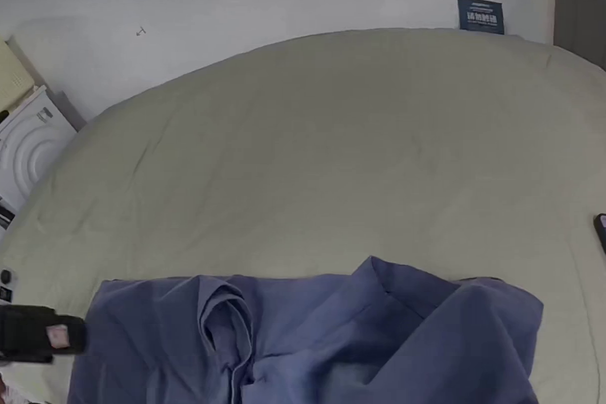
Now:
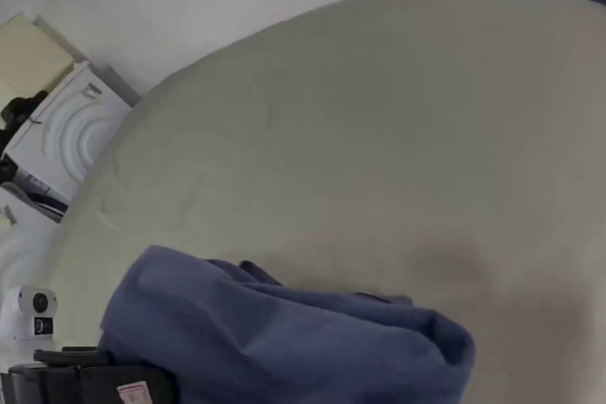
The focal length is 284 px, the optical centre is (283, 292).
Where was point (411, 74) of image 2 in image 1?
[221, 128]
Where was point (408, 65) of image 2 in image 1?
[225, 121]
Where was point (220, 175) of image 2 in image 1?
[104, 200]
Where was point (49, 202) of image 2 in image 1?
[0, 210]
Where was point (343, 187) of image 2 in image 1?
[149, 206]
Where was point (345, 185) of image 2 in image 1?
[150, 205]
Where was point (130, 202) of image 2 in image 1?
[57, 215]
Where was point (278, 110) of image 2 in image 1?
[145, 156]
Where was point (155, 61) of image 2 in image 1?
[100, 93]
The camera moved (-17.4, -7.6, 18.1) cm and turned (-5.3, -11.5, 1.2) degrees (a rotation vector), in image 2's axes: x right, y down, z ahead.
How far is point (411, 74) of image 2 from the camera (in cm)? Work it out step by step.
Same point in image 1: (221, 128)
Lens distortion: too large to triangulate
Depth by eye ≈ 24.1 cm
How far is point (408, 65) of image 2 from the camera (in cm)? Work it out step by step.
Same point in image 1: (225, 121)
Lens distortion: too large to triangulate
Depth by eye ≈ 24.9 cm
